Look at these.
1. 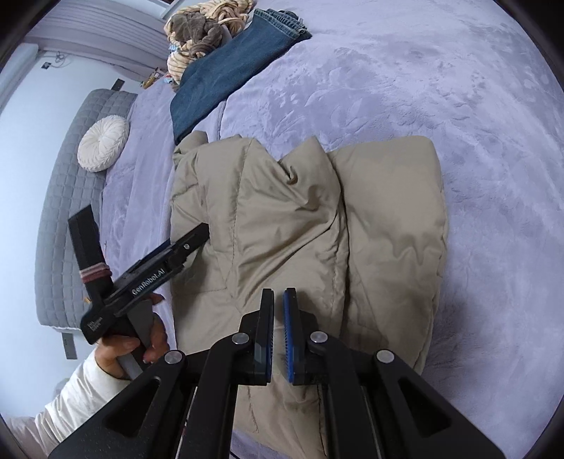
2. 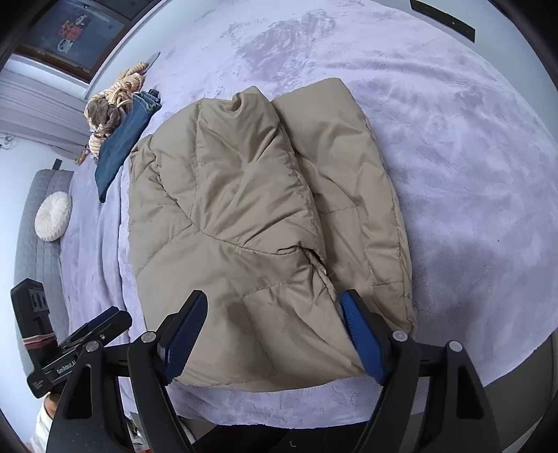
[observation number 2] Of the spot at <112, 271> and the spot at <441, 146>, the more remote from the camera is the spot at <112, 271>.
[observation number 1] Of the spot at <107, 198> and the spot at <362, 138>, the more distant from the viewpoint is the spot at <107, 198>.
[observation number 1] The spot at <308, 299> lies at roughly 12.0 cm from the camera.
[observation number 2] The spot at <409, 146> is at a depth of 18.5 cm.
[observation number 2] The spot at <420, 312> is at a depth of 15.5 cm.
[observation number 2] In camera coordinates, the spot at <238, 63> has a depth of 38.3 cm.
